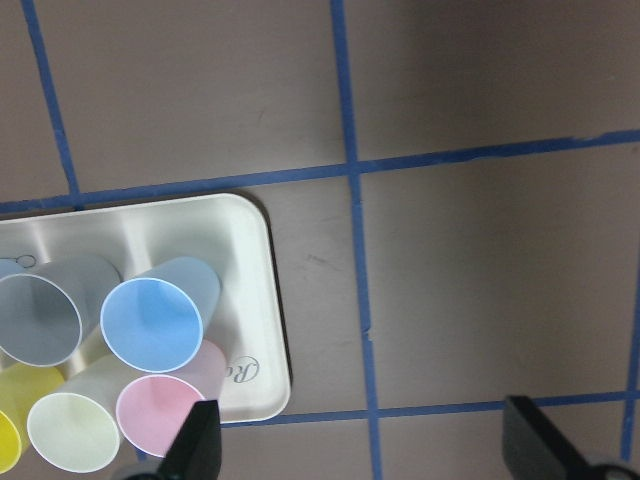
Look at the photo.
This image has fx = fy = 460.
Can you tell how far point (344, 268) is from the camera?
About 0.432 m.
Please compare point (456, 39) and point (432, 339) and say which is nearer to the camera.
Point (456, 39).
i need the depth for point (427, 146)
About 0.396 m.
How far off is point (481, 227) from whoever took this picture?
About 0.412 m.
